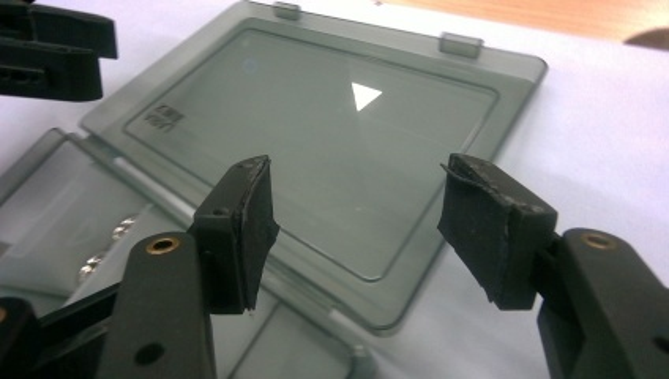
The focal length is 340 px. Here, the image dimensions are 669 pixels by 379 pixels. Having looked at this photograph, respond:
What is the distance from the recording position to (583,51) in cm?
15.8

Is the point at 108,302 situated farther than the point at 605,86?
No

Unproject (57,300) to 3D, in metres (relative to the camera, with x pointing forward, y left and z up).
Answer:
(0.164, 0.133, -0.054)

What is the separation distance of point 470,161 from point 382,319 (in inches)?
2.79

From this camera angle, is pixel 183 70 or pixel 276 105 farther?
pixel 183 70

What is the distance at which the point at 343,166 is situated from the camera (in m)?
0.166

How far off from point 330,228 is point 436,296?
0.169 feet

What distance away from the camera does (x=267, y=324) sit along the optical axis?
140mm

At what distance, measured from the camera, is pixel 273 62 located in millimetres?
217

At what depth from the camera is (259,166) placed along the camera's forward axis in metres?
0.093

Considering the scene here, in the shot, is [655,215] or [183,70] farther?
[183,70]

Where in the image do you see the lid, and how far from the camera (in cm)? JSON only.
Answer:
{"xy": [316, 149], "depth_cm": 17.5}

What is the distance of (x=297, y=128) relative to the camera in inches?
7.31

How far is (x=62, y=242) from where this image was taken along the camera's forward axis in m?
0.157

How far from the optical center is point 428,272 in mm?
133

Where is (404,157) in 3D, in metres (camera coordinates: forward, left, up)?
(0.159, -0.033, 0.015)

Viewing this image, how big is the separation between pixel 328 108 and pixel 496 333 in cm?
13.0

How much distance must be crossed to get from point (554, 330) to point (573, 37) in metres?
0.156
